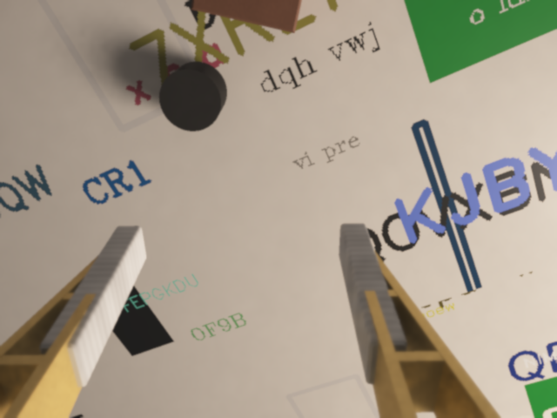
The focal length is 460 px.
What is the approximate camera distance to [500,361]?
0.28 meters

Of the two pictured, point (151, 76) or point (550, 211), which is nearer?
point (151, 76)

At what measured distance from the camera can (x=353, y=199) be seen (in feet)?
0.78

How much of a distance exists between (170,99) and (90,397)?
0.723 feet

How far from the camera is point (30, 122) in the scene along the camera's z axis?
22.5cm

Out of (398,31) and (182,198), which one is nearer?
(398,31)

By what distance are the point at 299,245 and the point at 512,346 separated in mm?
146

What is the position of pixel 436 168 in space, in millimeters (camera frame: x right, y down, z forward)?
(78, -20, 229)

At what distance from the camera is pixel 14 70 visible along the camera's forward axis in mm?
214

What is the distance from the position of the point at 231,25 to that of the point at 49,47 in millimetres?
84

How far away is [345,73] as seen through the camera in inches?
8.27

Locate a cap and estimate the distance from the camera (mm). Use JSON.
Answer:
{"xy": [193, 96], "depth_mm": 197}

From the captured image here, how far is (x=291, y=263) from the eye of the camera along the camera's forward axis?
257mm

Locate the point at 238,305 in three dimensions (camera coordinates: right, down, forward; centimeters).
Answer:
(-2.4, 5.6, 27.1)

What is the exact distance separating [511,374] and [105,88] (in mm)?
285

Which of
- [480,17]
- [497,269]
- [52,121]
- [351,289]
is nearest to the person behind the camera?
[351,289]

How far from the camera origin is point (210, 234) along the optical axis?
0.821 feet

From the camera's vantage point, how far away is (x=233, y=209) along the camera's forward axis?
0.24 m
